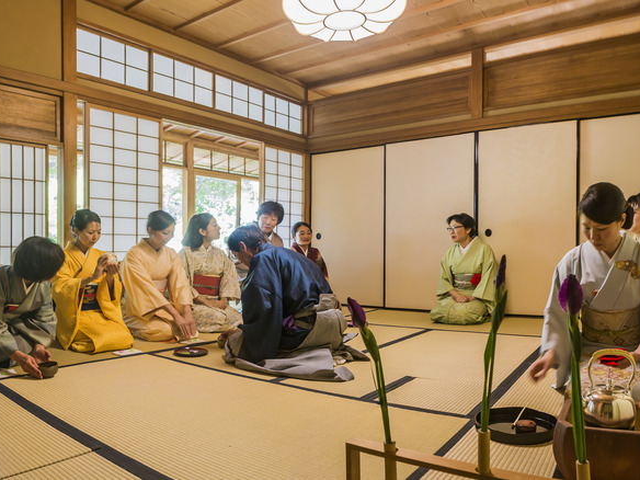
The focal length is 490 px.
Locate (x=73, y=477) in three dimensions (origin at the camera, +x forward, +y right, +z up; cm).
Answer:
(161, -83, -80)

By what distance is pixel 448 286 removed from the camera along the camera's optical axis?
5680mm

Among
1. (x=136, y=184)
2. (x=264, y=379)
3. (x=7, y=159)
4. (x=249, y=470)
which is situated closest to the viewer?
(x=249, y=470)

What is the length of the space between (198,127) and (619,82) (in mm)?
4537

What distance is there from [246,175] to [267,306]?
284 inches

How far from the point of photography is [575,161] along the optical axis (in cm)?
560

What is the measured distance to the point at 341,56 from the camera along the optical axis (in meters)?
6.23

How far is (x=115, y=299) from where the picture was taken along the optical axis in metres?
3.90

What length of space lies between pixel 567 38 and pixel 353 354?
4631 millimetres

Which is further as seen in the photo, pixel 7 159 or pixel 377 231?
pixel 377 231

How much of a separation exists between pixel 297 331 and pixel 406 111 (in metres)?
4.21

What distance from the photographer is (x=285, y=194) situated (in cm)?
718

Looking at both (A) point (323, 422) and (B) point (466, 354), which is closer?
(A) point (323, 422)

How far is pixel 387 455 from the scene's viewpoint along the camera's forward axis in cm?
110

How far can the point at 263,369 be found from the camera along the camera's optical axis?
3031mm

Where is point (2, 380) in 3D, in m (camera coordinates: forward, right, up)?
(2.74, -1.83, -0.81)

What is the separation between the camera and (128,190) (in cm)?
510

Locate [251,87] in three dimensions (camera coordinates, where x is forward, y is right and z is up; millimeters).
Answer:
(6494, -910, 2020)

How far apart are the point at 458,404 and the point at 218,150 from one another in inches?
304

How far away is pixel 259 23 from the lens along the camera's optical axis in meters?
5.30

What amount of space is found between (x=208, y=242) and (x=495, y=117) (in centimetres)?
366

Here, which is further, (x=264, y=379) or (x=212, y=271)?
(x=212, y=271)

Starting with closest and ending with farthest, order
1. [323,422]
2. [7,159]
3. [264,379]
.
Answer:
[323,422] < [264,379] < [7,159]
